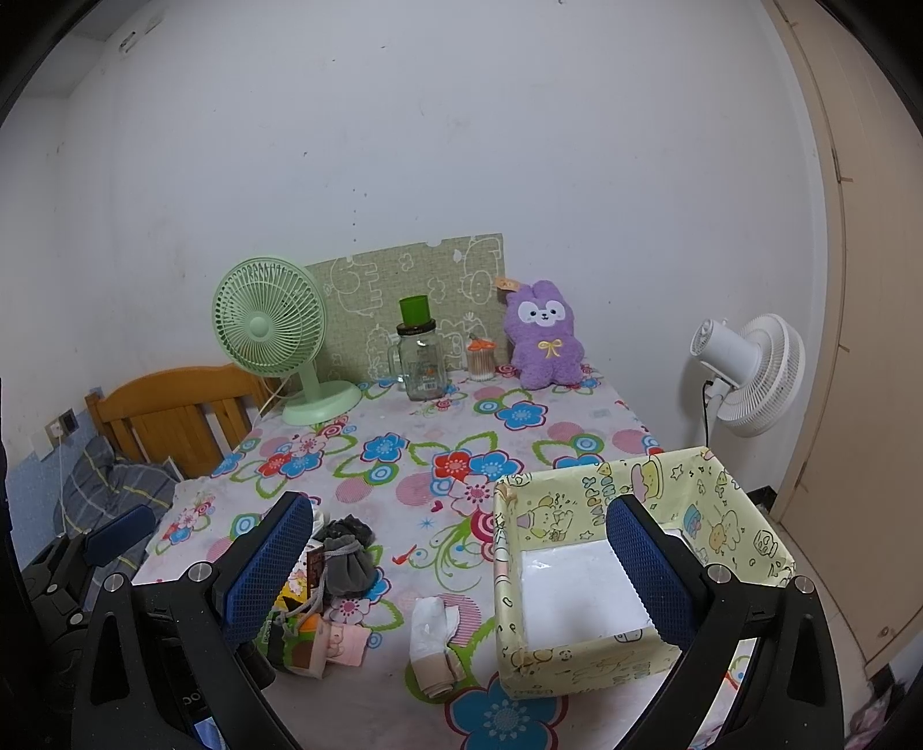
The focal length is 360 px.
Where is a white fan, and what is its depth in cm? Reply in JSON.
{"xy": [750, 375], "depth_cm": 57.1}
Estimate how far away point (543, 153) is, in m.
0.60
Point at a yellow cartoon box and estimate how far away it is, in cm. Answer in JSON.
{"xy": [577, 663], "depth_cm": 13.9}
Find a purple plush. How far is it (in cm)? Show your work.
Position in the image: (546, 338)
Opposite edges: (511, 343), (575, 329)
Size in pixels = √((575 − 511)² + (343 − 329)²) = 66 px
Actual size ≈ 12.7 cm
Distance = focal length × actual size / size in pixels = 360 × 12.7 / 66 = 69.3 cm
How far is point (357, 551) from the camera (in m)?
0.30
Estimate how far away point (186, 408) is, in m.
0.80
